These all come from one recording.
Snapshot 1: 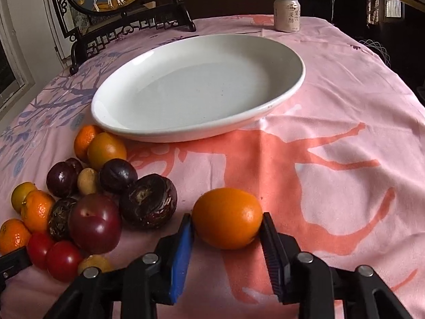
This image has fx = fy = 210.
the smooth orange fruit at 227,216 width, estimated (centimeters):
3.8
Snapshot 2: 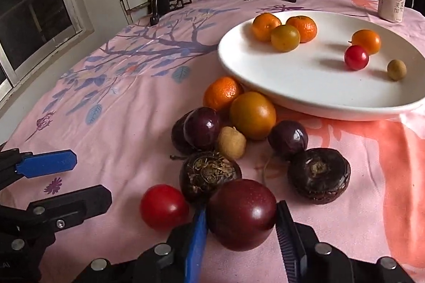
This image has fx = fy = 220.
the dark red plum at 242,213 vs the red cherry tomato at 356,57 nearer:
dark red plum
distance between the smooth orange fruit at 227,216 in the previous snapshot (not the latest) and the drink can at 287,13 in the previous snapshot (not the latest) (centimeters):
48.4
